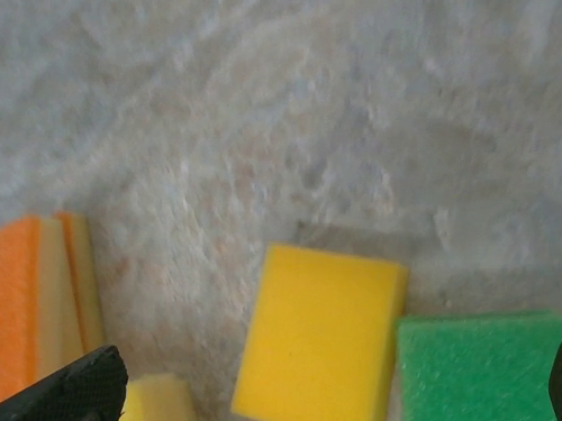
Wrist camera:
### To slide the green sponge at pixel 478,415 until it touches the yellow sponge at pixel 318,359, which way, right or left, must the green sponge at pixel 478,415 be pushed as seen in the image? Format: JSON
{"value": "left"}

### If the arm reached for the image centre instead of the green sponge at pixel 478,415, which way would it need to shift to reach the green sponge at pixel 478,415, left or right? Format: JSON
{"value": "right"}

